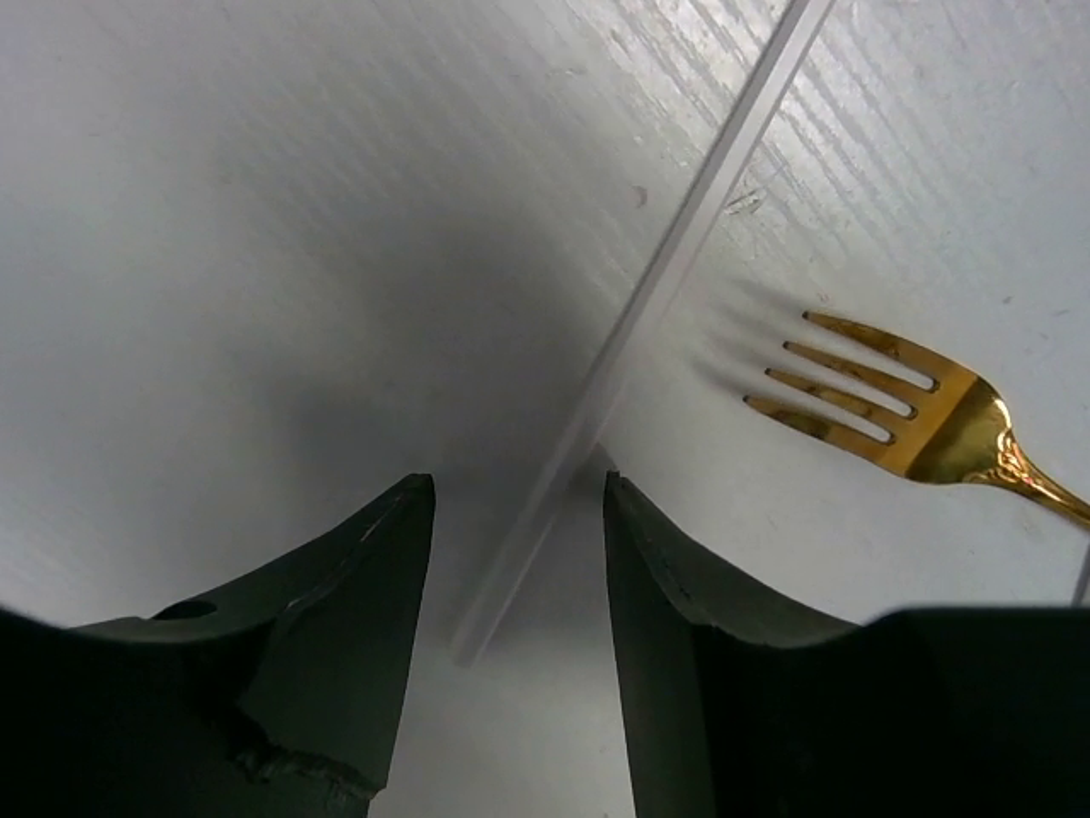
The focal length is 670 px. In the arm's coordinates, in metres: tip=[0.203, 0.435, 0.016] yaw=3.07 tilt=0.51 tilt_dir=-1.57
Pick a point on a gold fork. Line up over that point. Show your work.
Gold fork: at (956, 435)
Spot straight below the gripper: (518, 488)
Offset right in the picture ≈ 0.094 m
Offset up in the picture ≈ 0.016 m
Picture right, in the arm's axes = (cos(yaw), sin(yaw)) = (cos(3.07), sin(3.07)) = (-0.997, 0.072)
Picture up, in the arm's axes = (-sin(yaw), cos(yaw)) = (-0.072, -0.997)
Move = offset right × picture right + offset up × picture up = 0.094 × (-0.997, 0.072) + 0.016 × (-0.072, -0.997) = (-0.095, -0.009) m
Target = tip + move = (0.203, 0.435) + (-0.095, -0.009) = (0.108, 0.426) m
Length of the move = √((-0.095)² + (-0.009)²) = 0.095 m
Lined up before the move (within 0.02 m)? 0.095 ≥ 0.02, so no
